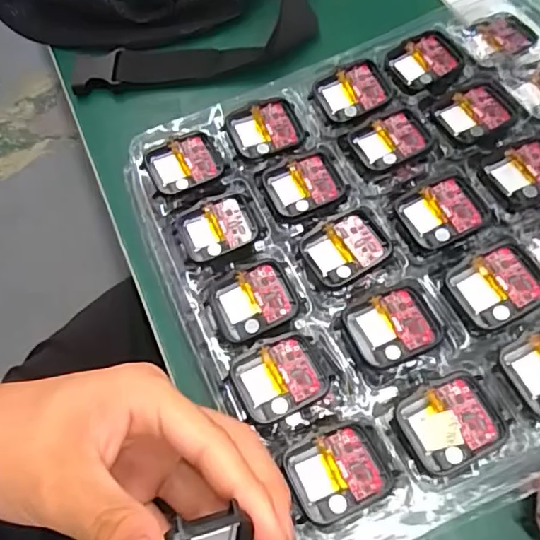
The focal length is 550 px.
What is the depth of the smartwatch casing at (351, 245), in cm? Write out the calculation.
Endpoints: (312, 271), (378, 232)
Physical size ≈ 4.2 cm
Size in the image = √((378 - 312)² + (271 - 232)²) = 77 px
Depth = focal length × physical size / size in the image = 550 × 4.2 / 77 = 30.0 cm
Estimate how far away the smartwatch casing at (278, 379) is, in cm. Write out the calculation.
Endpoints: (241, 403), (317, 363)
Physical size ≈ 4.2 cm
Size in the image = √((317 - 241)² + (403 - 363)²) = 86 px
Depth = focal length × physical size / size in the image = 550 × 4.2 / 86 = 26.9 cm
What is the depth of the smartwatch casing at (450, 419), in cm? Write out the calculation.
Endpoints: (413, 456), (490, 408)
Physical size ≈ 4.2 cm
Size in the image = √((490 - 413)² + (456 - 408)²) = 91 px
Depth = focal length × physical size / size in the image = 550 × 4.2 / 91 = 25.4 cm
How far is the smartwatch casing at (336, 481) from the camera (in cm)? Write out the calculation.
Endpoints: (296, 499), (380, 455)
Physical size ≈ 4.3 cm
Size in the image = √((380 - 296)² + (499 - 455)²) = 95 px
Depth = focal length × physical size / size in the image = 550 × 4.3 / 95 = 24.9 cm
